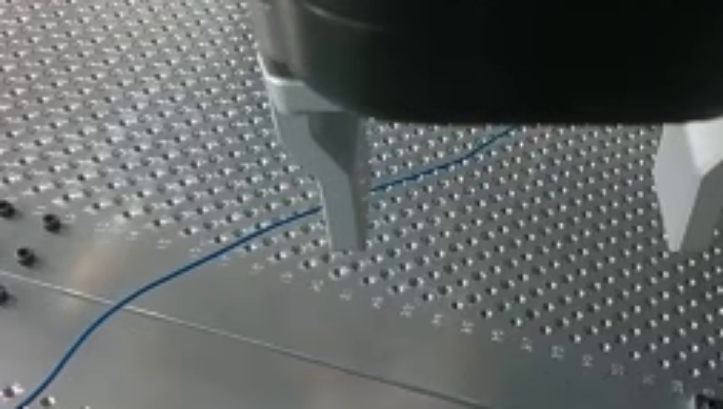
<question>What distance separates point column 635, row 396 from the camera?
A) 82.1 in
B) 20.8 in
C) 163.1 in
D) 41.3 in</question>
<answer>B</answer>
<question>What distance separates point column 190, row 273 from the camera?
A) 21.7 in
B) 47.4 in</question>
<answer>A</answer>
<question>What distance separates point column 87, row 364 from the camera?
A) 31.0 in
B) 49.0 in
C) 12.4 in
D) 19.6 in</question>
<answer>D</answer>
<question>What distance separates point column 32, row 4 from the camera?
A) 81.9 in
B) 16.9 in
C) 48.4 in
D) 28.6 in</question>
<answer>D</answer>
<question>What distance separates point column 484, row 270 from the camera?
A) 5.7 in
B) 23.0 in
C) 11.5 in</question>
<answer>B</answer>
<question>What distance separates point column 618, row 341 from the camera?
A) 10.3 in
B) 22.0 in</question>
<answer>B</answer>
